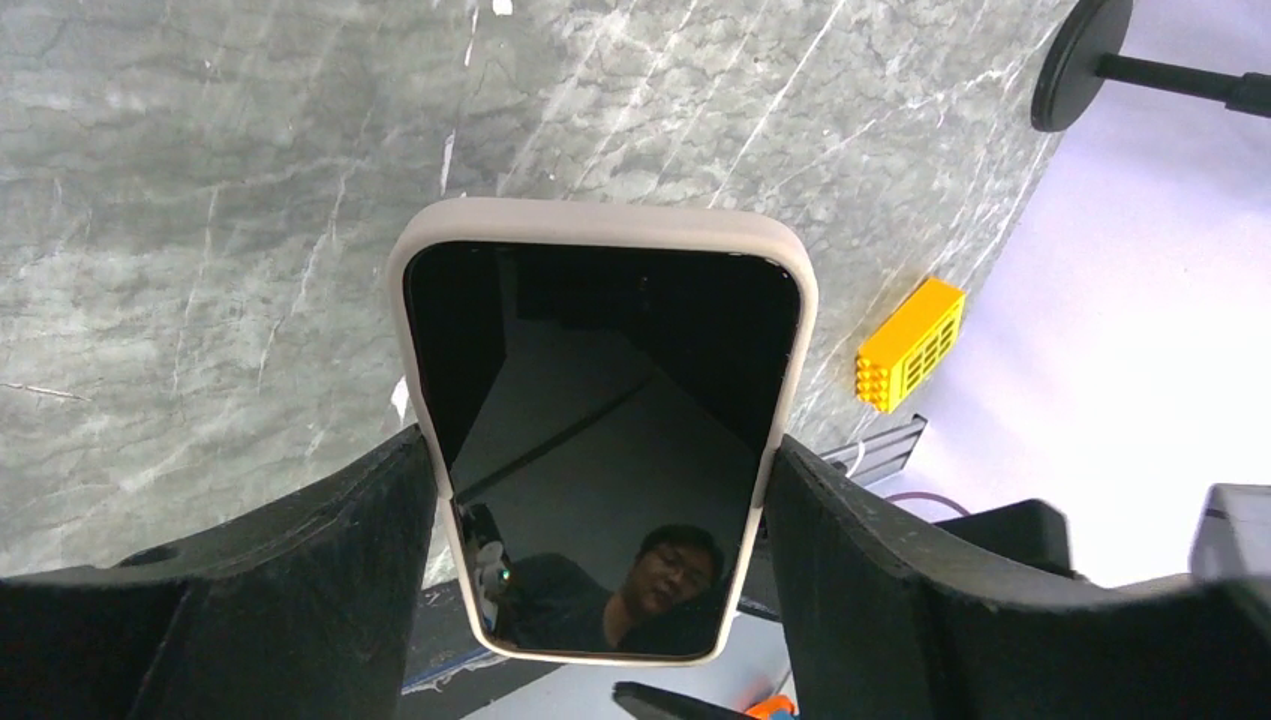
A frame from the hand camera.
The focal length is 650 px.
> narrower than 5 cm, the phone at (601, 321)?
no
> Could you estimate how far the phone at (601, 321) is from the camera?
about 11.8 cm
